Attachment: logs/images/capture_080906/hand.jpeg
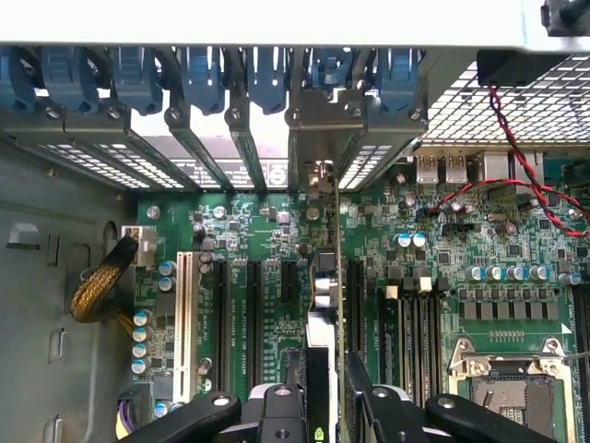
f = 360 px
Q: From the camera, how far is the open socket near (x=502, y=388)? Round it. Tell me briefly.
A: 22cm, roughly.
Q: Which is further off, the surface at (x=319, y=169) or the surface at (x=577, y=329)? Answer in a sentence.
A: The surface at (x=577, y=329) is more distant.
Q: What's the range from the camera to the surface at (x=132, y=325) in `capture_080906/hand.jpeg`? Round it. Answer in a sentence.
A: It's about 22cm away.
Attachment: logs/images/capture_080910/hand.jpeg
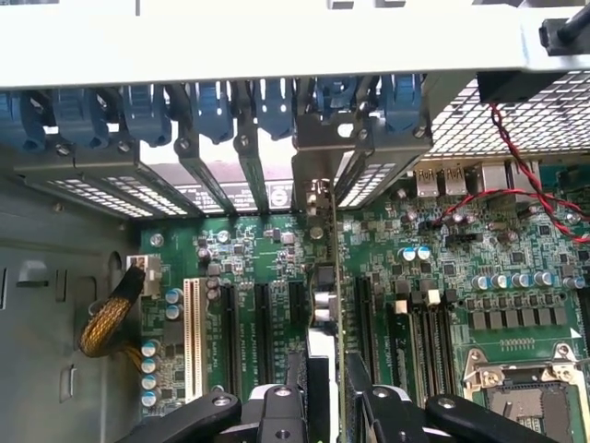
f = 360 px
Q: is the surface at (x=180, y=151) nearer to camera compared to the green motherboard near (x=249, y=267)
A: yes
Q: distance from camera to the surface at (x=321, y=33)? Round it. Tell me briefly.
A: Approximately 8cm.
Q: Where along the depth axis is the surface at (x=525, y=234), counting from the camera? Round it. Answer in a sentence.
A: I'd estimate 24cm.
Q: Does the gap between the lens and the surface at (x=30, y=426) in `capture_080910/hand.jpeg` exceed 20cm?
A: no
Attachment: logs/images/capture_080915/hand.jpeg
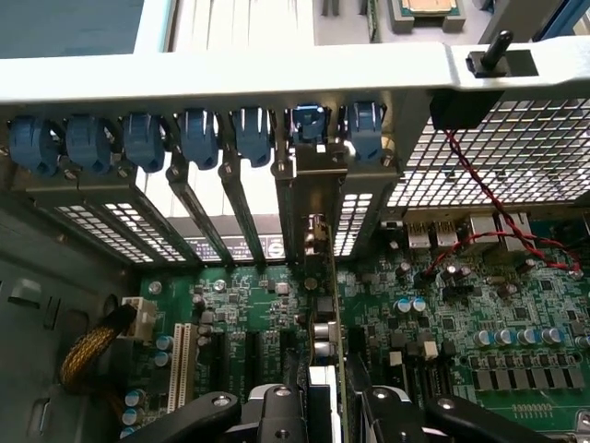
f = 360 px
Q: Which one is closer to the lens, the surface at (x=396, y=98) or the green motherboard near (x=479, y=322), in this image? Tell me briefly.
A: Closer: the surface at (x=396, y=98)
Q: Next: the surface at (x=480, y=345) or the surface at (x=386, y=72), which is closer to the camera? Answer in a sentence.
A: The nearer one is the surface at (x=386, y=72).
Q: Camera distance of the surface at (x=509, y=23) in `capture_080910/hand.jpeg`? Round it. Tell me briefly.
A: About 9cm from the camera.
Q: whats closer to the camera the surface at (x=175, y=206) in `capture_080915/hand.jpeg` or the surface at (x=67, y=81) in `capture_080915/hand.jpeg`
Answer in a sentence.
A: The surface at (x=67, y=81) in `capture_080915/hand.jpeg` is closer.
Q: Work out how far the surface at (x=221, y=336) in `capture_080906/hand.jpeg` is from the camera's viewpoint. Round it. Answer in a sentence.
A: It's roughly 22cm from the lens.
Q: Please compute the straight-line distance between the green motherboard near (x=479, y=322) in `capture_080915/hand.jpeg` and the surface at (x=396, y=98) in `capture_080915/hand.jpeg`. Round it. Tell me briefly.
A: Roughly 16cm in a straight line.
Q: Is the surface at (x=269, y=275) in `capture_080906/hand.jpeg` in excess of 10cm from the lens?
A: yes
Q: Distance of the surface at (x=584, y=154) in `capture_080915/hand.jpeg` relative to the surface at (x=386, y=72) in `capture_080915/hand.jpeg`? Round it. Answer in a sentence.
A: They're about 13cm apart.
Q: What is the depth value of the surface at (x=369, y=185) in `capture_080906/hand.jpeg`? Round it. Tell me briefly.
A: Depth: 21cm.
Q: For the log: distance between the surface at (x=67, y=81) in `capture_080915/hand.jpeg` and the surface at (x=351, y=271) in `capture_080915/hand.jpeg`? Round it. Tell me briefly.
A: approx 18cm
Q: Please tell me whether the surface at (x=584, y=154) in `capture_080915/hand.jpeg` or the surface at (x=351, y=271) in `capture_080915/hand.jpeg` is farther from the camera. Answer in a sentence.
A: The surface at (x=351, y=271) in `capture_080915/hand.jpeg` is further.
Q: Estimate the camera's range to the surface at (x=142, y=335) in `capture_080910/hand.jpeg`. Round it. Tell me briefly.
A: 22cm from the camera.
